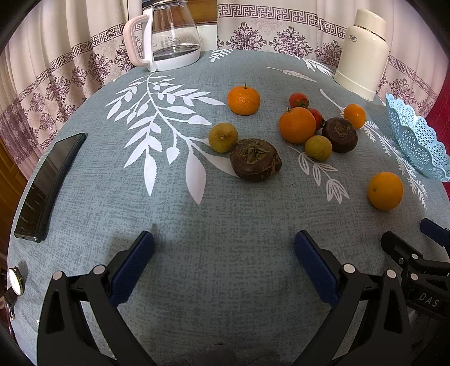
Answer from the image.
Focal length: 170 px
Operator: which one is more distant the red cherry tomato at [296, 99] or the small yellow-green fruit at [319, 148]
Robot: the red cherry tomato
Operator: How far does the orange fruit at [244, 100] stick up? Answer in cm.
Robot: 2.9 centimetres
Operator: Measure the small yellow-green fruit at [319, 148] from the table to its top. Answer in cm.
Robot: 2.0 centimetres
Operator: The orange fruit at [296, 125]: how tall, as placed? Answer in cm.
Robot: 3.1 centimetres
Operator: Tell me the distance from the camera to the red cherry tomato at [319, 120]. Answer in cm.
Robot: 16.7 centimetres
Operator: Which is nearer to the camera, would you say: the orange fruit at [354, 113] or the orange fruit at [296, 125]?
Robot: the orange fruit at [296, 125]
